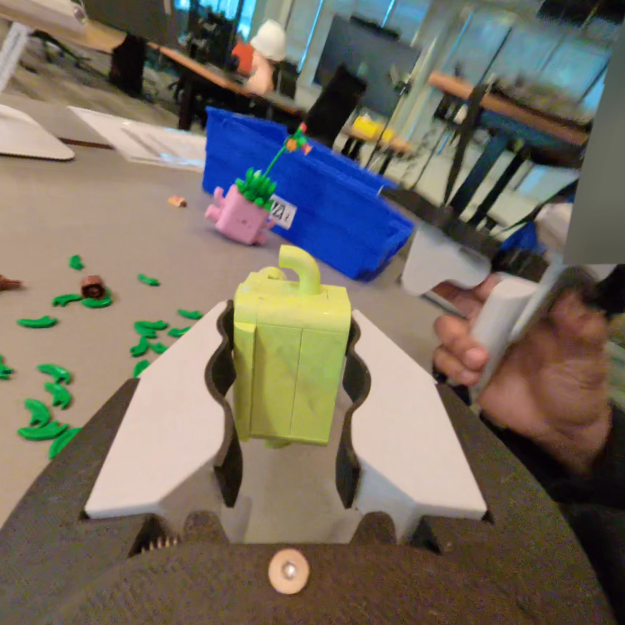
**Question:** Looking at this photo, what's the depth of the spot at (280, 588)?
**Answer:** ~4.6 cm

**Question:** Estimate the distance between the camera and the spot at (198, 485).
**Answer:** ~6.3 cm

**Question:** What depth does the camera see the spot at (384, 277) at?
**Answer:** ~51.9 cm

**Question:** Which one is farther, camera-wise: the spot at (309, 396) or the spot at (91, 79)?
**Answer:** the spot at (91, 79)

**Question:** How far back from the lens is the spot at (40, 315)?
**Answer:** ~20.7 cm

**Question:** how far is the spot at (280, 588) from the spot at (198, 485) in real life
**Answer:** ~2.5 cm

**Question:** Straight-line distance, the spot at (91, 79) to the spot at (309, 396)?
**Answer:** ~519.4 cm

